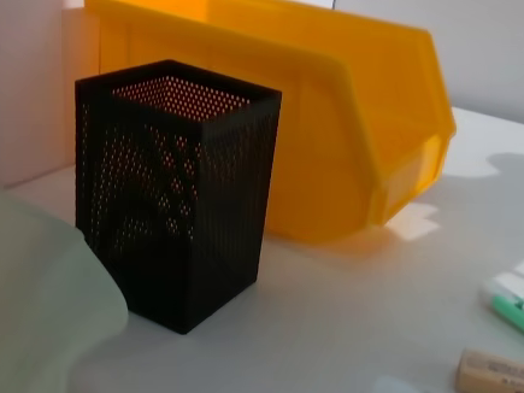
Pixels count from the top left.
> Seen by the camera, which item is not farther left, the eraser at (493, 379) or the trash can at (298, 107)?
the eraser
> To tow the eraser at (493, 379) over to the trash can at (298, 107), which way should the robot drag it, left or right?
left
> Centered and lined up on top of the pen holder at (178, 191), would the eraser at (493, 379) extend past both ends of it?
no
